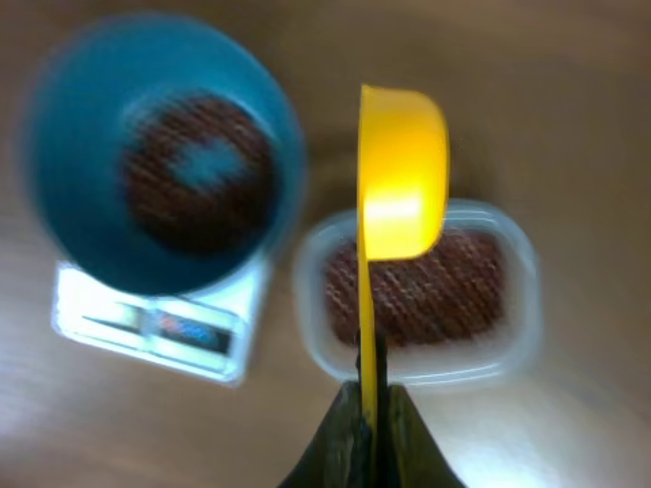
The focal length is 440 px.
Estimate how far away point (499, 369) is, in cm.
30.1
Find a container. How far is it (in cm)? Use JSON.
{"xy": [487, 357], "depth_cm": 31.2}
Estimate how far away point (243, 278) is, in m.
0.348
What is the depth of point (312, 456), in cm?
6.3
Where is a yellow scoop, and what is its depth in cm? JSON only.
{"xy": [403, 130], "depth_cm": 13.9}
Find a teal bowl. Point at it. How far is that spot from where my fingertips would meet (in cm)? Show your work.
Where the fingertips would meet: at (378, 405), depth: about 9.5 cm
Teal bowl: at (147, 58), depth: about 28.9 cm
Forward = object depth - fingertip depth = 28.9 - 9.5 = 19.4 cm
Right of the fingertips: about -15.4 cm
Down from the fingertips: about -15.7 cm
Distance = sqrt(forward^2 + right^2 + down^2) = sqrt(19.4^2 + (-15.4)^2 + (-15.7)^2) = 29.3 cm
